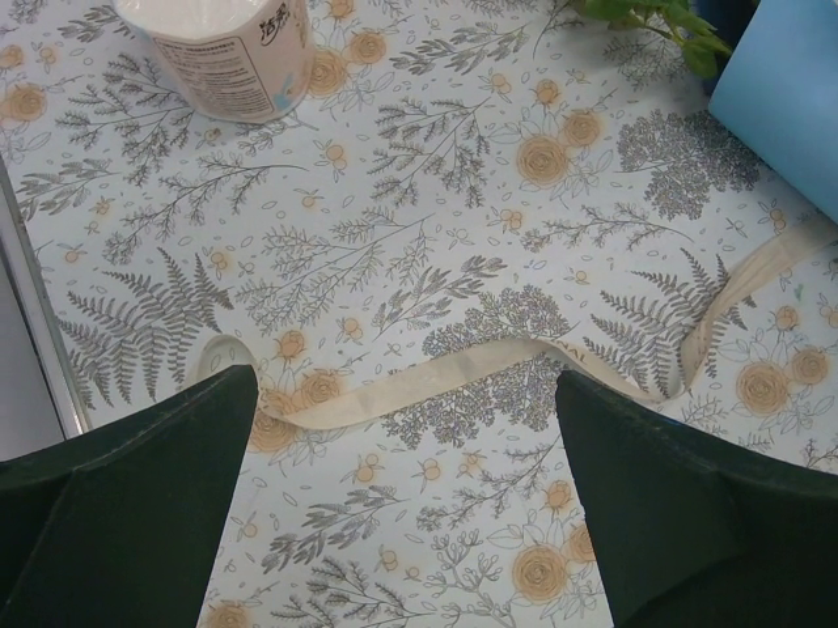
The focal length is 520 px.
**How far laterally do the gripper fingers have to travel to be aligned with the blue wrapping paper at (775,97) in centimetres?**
right 24.2 centimetres

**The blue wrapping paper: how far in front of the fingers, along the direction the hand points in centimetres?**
24.6 centimetres

